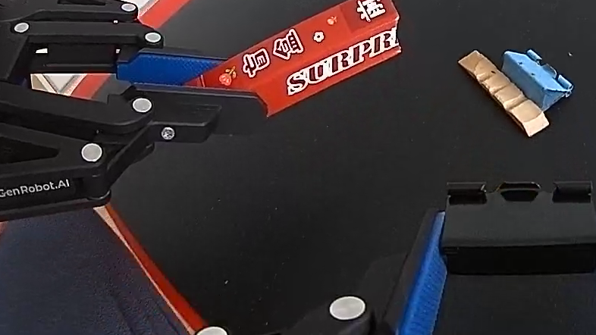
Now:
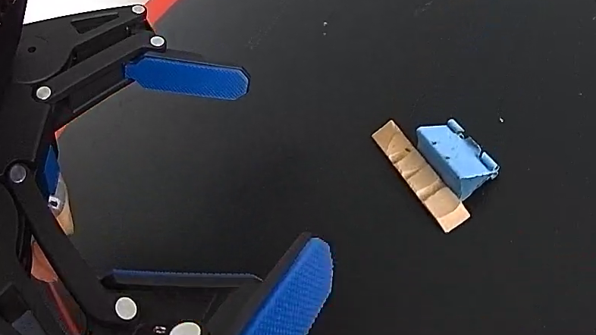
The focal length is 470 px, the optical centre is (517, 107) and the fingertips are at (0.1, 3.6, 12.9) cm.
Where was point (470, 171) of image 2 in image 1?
[550, 86]
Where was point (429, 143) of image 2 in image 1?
[515, 63]
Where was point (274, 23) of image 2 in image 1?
out of view
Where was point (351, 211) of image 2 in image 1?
[445, 119]
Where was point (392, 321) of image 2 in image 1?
[485, 206]
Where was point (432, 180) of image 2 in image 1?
[516, 95]
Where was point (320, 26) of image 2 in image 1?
out of view
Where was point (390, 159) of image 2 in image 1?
[477, 79]
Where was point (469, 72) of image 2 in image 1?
[540, 18]
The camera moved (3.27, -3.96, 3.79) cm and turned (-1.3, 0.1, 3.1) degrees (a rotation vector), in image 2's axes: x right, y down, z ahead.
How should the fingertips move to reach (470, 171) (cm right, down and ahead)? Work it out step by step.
Match in image 1: (550, 86)
Lens distortion: small
Corrected for the turn = (550, 86) rotated by (1.3, -0.1, -3.1) degrees = (548, 74)
Shift in y = 74 - 171 = -97 px
Pixels from centre = 74 - 107 = -33 px
Depth = (focal length × move down - pixels from centre × move ahead) / shift = (470 × (-3.96) - (-33) × 3.79) / (-97) = (-1861.2 - (-125.07)) / (-97) = -1736.13 / (-97) = 17.9 cm
Right of the camera = (x - centre x) × depth / focal length = (470 - 517) × 17.9 / 470 = -1.8 cm
Down from the camera = (y - centre y) × depth / focal length = (171 - 107) × 17.9 / 470 = 2.4 cm
Offset = (right, down, depth) - fingertips = (-1.8, 2.4, 17.9) - (0.1, 3.6, 12.9) = (-1.9, -1.2, 5.0) cm
Between the fingers? no
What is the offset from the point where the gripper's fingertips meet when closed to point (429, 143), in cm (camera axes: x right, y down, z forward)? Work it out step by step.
Match in image 1: (515, 63)
Lens distortion: small
Corrected for the turn = (515, 63) rotated by (1.3, -0.1, -3.1) degrees = (512, 52)
Shift in y = 52 - 143 = -91 px
Pixels from centre = 52 - 107 = -55 px
Depth = (focal length × move down - pixels from centre × move ahead) / shift = (470 × (-3.96) - (-55) × 3.79) / (-91) = (-1861.2 - (-208.45)) / (-91) = -1652.75 / (-91) = 18.2 cm
Right of the camera = (x - centre x) × depth / focal length = (429 - 517) × 18.2 / 470 = -3.4 cm
Down from the camera = (y - centre y) × depth / focal length = (143 - 107) × 18.2 / 470 = 1.4 cm
Offset = (right, down, depth) - fingertips = (-3.4, 1.4, 18.2) - (0.1, 3.6, 12.9) = (-3.5, -2.2, 5.3) cm
Between the fingers? no
